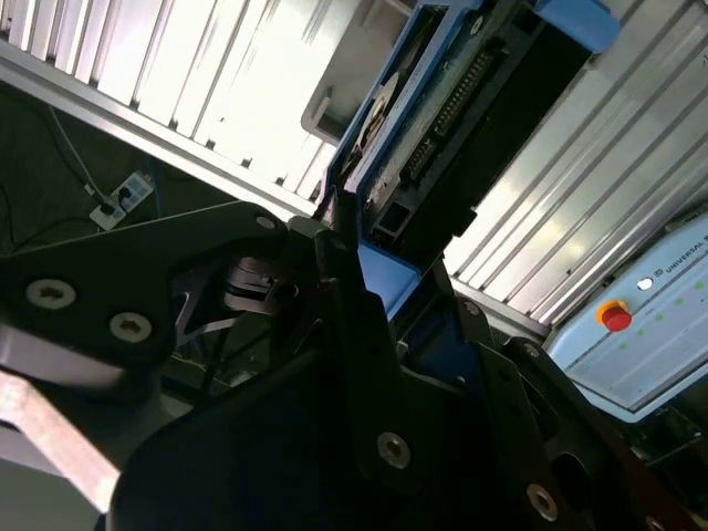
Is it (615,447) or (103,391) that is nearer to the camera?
(103,391)

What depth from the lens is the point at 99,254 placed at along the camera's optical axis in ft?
0.25

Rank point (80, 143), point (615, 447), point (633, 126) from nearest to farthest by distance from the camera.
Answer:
point (615, 447) → point (633, 126) → point (80, 143)

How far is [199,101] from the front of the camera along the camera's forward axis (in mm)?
432

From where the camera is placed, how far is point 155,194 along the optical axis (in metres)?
1.34

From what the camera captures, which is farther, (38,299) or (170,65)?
(170,65)

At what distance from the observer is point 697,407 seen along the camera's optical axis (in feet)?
6.15

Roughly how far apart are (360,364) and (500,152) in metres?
0.07

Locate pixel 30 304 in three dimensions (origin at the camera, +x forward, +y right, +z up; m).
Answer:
(0.062, -0.046, -0.006)

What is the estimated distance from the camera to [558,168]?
470 mm

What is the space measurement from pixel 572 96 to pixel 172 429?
0.48 meters

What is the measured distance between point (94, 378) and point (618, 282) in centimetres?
56.3

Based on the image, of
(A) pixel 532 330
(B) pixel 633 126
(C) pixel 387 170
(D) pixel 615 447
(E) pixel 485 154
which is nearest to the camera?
(D) pixel 615 447

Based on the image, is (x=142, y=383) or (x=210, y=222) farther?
(x=210, y=222)

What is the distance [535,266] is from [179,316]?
1.694 ft

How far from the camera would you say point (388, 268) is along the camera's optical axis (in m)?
0.12

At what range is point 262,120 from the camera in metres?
0.44

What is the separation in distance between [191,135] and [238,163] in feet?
0.17

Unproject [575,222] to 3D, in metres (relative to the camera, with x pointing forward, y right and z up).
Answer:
(0.508, 0.260, 0.047)

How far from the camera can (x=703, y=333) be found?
553 millimetres

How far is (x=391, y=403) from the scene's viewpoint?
7.2cm

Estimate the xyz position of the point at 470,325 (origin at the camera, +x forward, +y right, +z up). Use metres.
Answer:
(0.116, 0.031, -0.017)

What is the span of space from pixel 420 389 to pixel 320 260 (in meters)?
0.04
